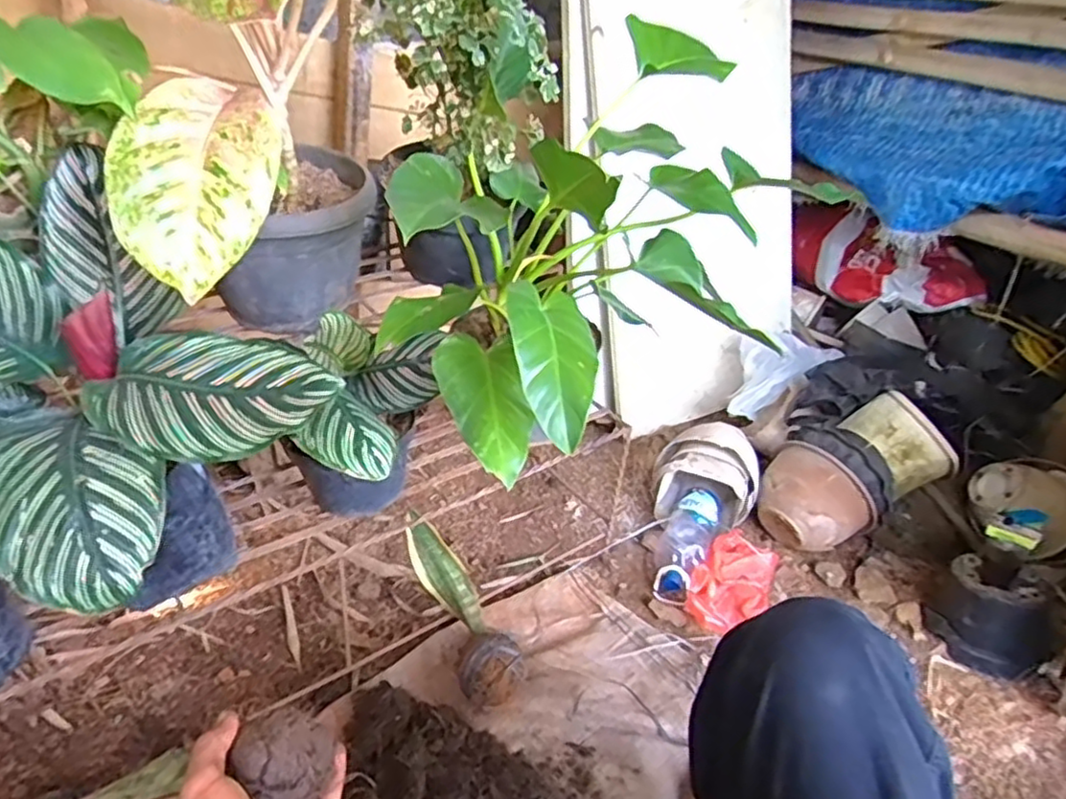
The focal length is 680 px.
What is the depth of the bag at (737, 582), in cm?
115.6
